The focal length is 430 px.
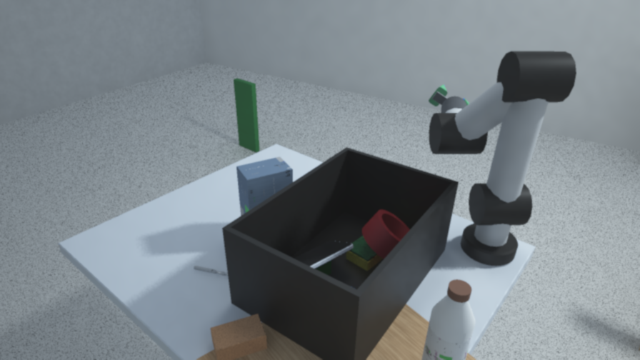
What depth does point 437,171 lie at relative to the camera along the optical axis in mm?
2862

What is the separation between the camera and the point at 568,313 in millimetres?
1805

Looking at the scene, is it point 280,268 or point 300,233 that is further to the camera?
point 300,233

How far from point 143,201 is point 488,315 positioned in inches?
85.90

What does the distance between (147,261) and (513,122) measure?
0.754m

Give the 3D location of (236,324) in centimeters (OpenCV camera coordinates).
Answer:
(-13.7, 23.6, 70.5)

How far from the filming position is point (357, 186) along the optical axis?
0.990 m

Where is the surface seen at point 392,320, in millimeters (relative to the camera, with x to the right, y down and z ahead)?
(126, 244, 750)

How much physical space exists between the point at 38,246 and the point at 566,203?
288.1 cm

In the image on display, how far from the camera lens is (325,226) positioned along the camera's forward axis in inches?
38.81

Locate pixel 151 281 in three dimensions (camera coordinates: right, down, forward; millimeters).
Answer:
(-325, 197, 835)

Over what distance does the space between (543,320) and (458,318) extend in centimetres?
145.9

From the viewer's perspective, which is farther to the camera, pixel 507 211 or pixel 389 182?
pixel 389 182

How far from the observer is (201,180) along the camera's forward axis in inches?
46.23

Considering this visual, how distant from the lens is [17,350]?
1.612 metres

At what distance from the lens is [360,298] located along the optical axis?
1.903ft

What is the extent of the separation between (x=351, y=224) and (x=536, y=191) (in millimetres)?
2088

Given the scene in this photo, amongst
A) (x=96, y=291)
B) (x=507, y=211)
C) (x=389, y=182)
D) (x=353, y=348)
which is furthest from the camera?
(x=96, y=291)

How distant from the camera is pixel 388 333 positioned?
734 mm

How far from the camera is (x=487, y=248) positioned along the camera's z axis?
883mm

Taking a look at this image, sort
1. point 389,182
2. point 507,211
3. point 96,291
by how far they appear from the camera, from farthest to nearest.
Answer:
point 96,291 → point 389,182 → point 507,211

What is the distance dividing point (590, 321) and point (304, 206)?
1538 mm

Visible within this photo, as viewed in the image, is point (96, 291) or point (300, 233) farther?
point (96, 291)
